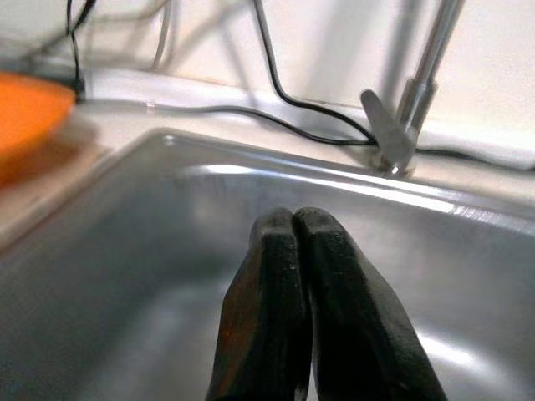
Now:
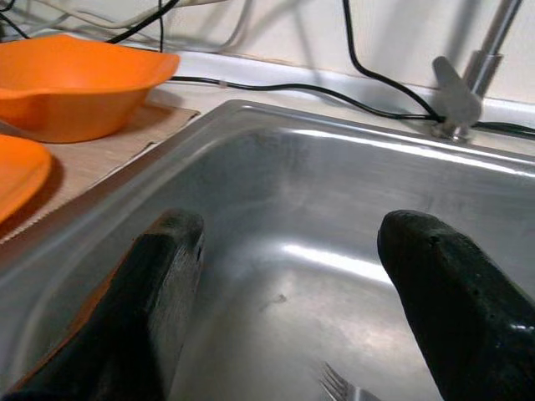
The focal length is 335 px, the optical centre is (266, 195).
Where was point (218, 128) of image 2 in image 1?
[130, 169]
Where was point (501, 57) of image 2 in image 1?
[433, 90]
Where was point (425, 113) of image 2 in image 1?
[366, 139]
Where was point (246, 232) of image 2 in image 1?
[175, 275]
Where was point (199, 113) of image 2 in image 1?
[111, 149]
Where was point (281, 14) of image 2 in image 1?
[209, 31]
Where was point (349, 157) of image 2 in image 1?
[280, 194]
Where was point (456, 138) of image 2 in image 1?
[395, 170]
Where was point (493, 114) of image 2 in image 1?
[436, 140]
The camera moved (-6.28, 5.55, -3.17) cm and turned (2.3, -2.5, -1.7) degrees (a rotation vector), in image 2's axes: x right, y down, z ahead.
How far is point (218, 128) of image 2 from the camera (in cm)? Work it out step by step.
Same point in image 1: (130, 169)
Lens distortion: small
Corrected for the turn = (130, 169) rotated by (-2.3, 2.5, 1.7) degrees = (148, 179)
Shift in x = 148 - 218 = -70 px
Pixels from centre = 148 - 266 = -118 px
Depth = (focal length × move right - pixels from centre × move ahead) / shift = (335 × (-6.28) - (-118) × (-3.17)) / (-70) = (-2103.8 - 374.06) / (-70) = -2477.86 / (-70) = 35.4 cm
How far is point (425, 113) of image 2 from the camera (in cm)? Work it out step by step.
Same point in image 1: (366, 139)
Lens distortion: small
Corrected for the turn = (366, 139) rotated by (-2.3, 2.5, 1.7) degrees = (383, 155)
Shift in x = 383 - 425 = -42 px
Pixels from centre = 383 - 266 = 117 px
Depth = (focal length × move right - pixels from centre × move ahead) / shift = (335 × (-6.28) - 117 × (-3.17)) / (-42) = (-2103.8 - (-370.89)) / (-42) = -1732.91 / (-42) = 41.3 cm
